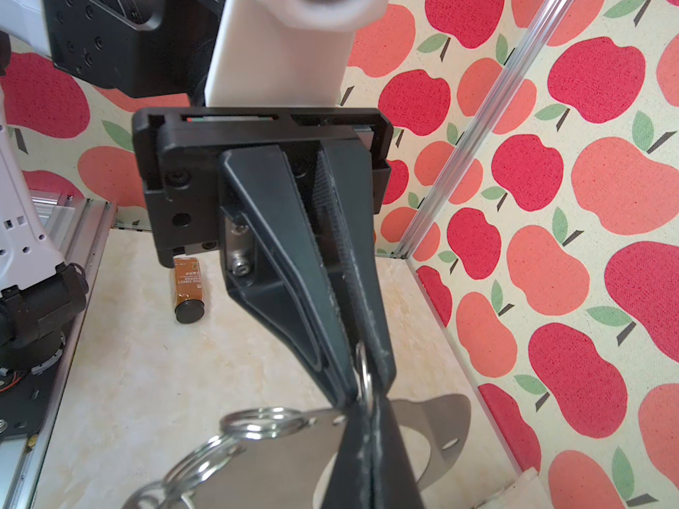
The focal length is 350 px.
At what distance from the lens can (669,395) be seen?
0.496m

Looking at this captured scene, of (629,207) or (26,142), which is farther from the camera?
(26,142)

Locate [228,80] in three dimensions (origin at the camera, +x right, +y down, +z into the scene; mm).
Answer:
(-37, -56, 117)

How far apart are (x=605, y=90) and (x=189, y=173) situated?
77.3 cm

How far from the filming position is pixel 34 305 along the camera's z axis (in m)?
0.412

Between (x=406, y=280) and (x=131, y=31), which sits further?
(x=406, y=280)

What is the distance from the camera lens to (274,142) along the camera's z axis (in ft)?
0.388

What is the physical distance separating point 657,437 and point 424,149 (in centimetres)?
66.5

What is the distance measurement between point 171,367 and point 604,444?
70.4 centimetres

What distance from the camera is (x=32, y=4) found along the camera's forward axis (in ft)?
0.650

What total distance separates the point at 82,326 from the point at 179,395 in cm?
17.5

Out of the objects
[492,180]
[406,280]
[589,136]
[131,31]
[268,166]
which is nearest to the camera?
[268,166]

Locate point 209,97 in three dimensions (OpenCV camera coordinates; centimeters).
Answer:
(-4.6, -5.3, 12.4)

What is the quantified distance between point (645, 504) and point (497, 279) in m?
0.404

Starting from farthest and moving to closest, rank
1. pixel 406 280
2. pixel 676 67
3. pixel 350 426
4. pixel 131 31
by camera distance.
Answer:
pixel 406 280 > pixel 676 67 > pixel 131 31 > pixel 350 426

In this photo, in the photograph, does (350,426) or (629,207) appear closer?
(350,426)

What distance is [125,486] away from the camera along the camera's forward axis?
0.451 metres

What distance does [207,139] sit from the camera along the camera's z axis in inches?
4.42

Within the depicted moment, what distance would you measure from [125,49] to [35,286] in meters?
0.347

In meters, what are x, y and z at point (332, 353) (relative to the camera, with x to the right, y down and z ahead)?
(-0.001, 0.025, 0.098)

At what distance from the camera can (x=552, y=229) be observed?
2.181ft

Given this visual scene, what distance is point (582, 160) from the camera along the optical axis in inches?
24.41

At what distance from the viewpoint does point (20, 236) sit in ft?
1.260
